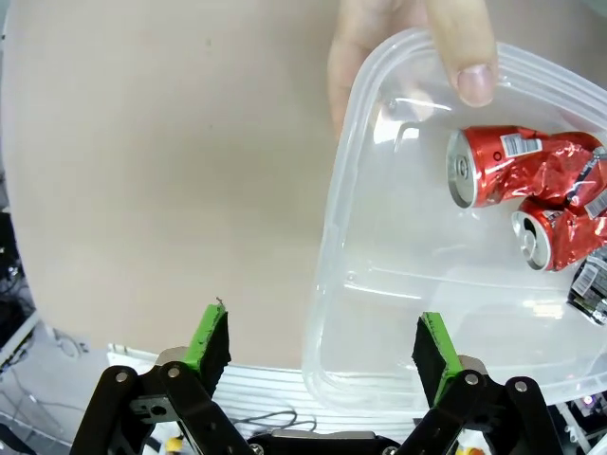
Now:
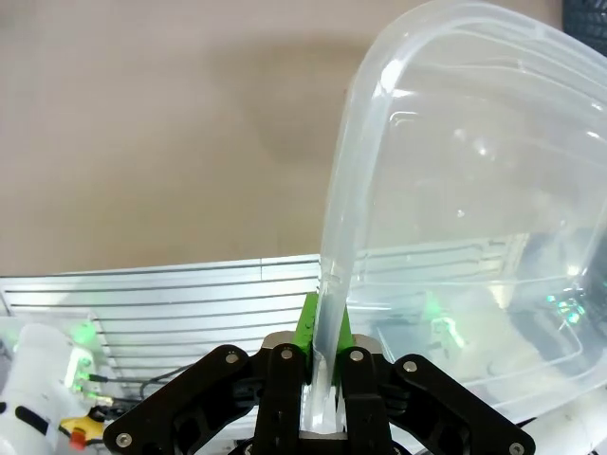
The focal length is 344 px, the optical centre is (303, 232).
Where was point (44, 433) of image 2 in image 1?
[157, 451]
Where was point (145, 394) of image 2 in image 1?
hidden
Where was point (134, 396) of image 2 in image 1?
hidden
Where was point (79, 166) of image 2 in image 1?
[262, 311]
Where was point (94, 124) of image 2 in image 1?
[281, 291]
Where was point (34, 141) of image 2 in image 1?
[229, 289]
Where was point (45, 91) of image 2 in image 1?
[246, 262]
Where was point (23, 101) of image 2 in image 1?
[224, 262]
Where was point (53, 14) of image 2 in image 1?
[257, 210]
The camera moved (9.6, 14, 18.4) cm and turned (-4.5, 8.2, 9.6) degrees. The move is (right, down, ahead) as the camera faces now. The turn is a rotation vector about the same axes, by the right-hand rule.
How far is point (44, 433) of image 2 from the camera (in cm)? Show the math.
In image 1: (157, 451)
Lens distortion: too large to triangulate
Depth by eye ~ 32.9 cm
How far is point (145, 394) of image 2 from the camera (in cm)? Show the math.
In image 1: hidden, so can't triangulate
Depth by eye ~ 58.1 cm
